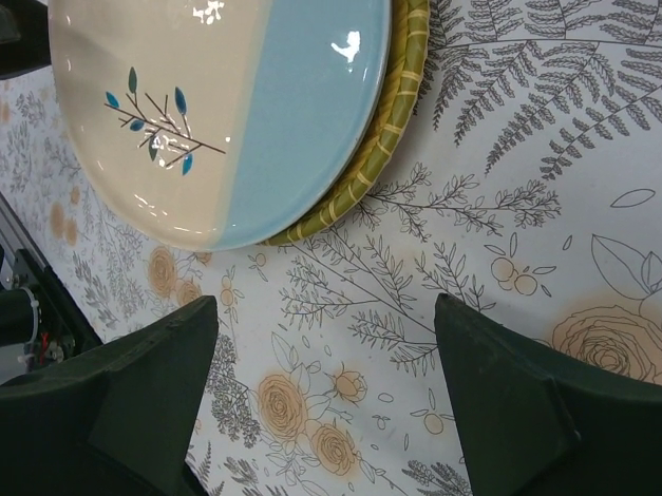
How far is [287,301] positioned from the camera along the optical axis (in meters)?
0.24

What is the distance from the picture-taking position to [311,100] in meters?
0.18

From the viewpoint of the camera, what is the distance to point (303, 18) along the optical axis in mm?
176

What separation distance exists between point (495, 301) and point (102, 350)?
0.14 meters

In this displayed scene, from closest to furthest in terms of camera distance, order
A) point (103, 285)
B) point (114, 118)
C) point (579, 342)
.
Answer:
point (579, 342) → point (114, 118) → point (103, 285)

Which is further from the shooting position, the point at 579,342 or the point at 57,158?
the point at 57,158

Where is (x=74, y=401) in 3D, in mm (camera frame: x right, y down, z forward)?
(-41, 25, 66)

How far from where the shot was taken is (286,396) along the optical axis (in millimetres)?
242

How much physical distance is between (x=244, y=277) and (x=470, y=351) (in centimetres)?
17.6

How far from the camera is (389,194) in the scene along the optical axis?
7.73 inches

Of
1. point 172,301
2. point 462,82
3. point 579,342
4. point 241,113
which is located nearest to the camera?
point 579,342

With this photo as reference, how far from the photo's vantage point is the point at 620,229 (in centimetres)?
14.2

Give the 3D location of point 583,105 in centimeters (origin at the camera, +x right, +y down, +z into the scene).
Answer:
(9.0, -5.1, 14.7)

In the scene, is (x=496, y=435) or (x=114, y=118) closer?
(x=496, y=435)

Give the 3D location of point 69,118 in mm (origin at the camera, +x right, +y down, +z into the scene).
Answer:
(-158, -78, 248)

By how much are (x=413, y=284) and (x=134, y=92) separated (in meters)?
0.18

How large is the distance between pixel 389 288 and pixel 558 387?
0.13 m

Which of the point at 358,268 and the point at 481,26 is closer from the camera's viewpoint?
the point at 481,26

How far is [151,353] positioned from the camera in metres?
0.09

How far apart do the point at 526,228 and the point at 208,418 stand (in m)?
0.24

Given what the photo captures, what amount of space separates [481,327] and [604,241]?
0.07 metres

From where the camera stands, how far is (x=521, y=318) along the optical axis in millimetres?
162

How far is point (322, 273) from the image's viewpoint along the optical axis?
222 millimetres
